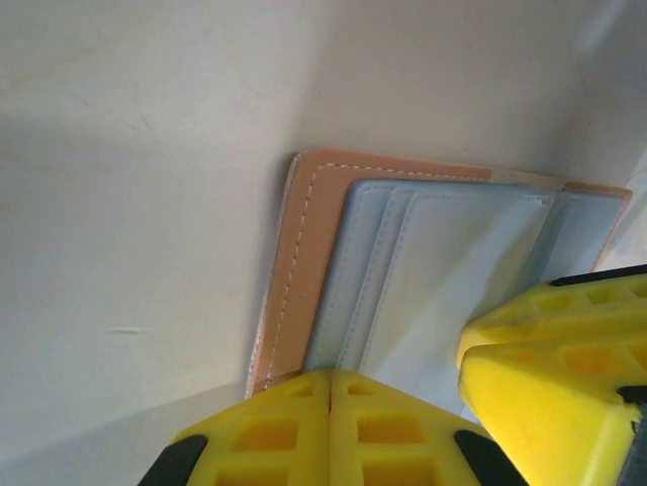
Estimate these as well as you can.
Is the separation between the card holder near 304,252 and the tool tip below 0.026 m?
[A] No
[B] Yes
A
